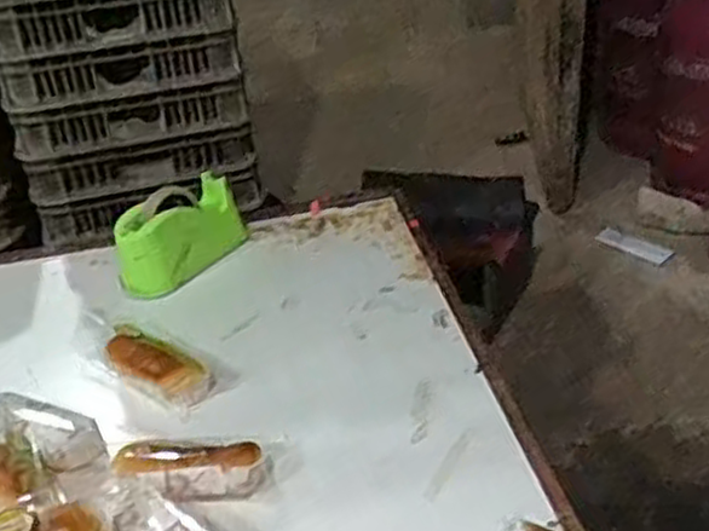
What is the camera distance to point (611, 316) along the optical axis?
4.940 ft

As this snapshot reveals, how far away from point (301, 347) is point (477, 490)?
0.32 metres

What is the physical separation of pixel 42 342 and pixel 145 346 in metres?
0.17

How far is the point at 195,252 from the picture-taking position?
4.000ft

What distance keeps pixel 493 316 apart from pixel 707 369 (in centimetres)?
36.0

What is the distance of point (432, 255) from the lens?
122.0 cm

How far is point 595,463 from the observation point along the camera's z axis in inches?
47.58

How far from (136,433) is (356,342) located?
277 mm

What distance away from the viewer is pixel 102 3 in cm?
138.6

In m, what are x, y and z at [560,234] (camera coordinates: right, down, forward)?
(0.415, -0.063, 1.740)

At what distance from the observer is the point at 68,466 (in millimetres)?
906

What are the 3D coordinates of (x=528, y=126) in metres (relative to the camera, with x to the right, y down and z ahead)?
(0.399, -0.318, 1.997)

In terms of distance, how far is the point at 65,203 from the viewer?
153.0 centimetres

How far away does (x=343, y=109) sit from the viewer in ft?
7.27

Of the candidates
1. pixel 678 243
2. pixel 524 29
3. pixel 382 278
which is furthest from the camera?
pixel 524 29

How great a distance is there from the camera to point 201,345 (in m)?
1.10

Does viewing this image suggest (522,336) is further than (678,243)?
No

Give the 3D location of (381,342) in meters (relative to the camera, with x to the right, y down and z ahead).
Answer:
(0.034, 0.095, 1.066)

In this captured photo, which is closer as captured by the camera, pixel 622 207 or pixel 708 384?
pixel 708 384

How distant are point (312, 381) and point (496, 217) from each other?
55.4 cm

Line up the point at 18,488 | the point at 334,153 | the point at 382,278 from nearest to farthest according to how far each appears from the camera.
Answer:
1. the point at 18,488
2. the point at 382,278
3. the point at 334,153

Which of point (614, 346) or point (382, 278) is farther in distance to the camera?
point (614, 346)

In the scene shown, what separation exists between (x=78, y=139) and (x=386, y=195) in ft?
1.74
